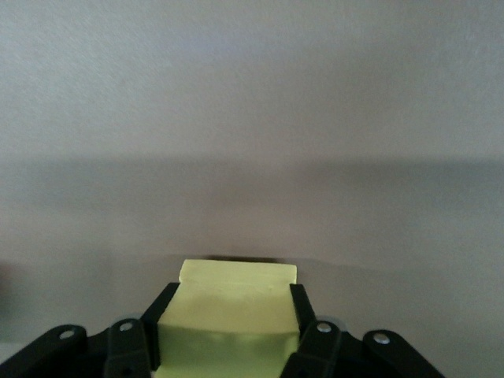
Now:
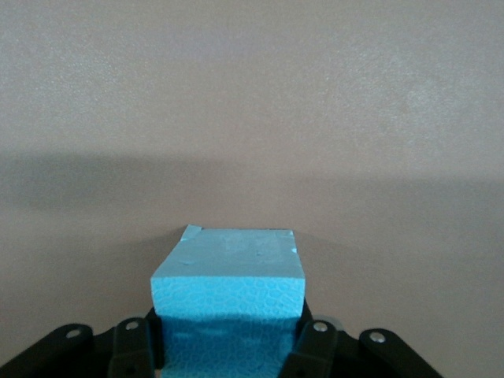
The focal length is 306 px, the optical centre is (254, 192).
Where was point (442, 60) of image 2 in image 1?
out of view
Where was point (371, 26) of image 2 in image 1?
out of view
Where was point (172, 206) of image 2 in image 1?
[216, 55]
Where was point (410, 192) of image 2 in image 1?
[475, 20]
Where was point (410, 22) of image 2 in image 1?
out of view
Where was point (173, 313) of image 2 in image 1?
moved
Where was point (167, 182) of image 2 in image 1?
[210, 28]
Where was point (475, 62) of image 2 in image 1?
out of view
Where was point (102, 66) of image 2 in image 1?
out of view
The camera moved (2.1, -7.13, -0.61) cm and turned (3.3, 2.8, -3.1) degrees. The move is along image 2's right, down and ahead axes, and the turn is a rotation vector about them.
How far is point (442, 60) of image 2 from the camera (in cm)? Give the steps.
In image 1: out of view, so can't triangulate
Depth by eye: about 15.7 cm
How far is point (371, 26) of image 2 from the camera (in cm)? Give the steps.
In image 1: out of view, so can't triangulate
Depth by eye: about 15.4 cm
